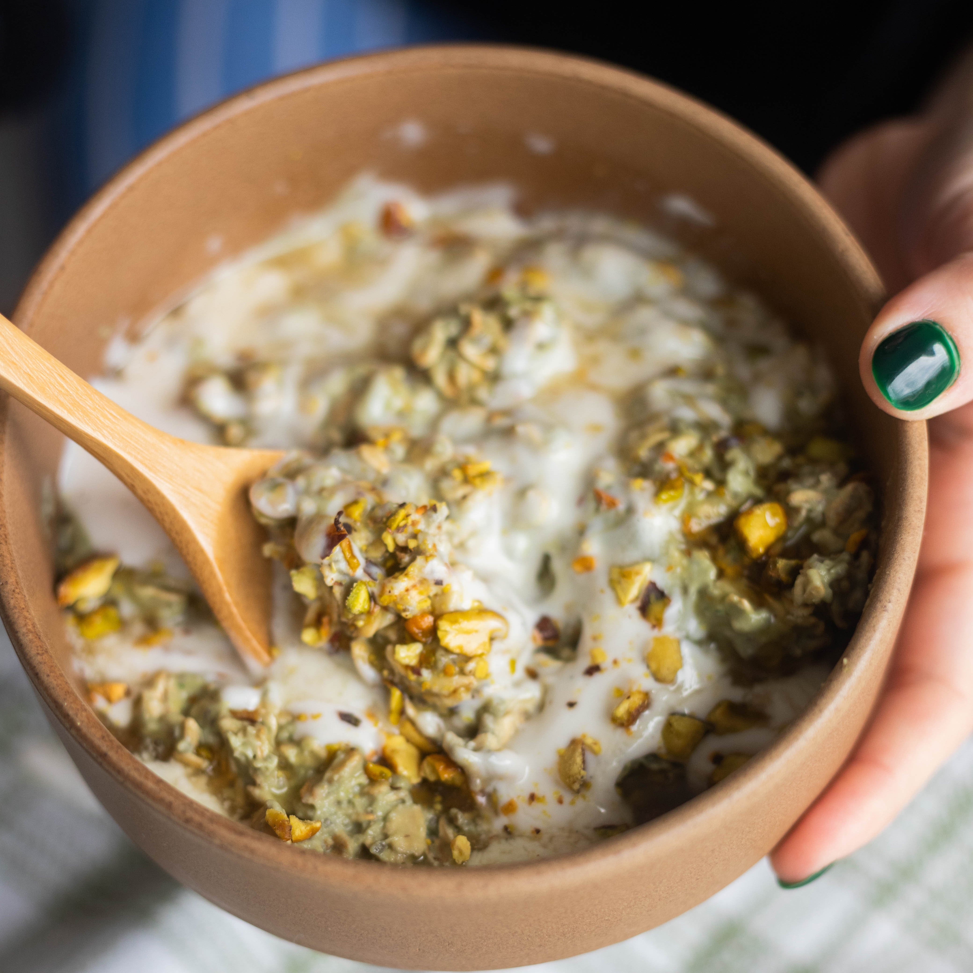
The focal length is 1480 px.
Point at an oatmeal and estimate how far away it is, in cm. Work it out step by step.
Location: (478, 529)
Edge pixels: (57, 593), (863, 471)
Size in pixels = √((863 - 57)² + (593 - 471)²) = 815 px
Physical size ≈ 11.2 cm
Depth = focal length × physical size / size in pixels = 1480 × 11.2 / 815 = 20.3 cm
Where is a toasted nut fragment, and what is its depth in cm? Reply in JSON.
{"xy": [470, 630], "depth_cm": 19.0}
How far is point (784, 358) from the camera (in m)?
0.226
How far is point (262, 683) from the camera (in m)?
0.202
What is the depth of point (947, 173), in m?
0.226
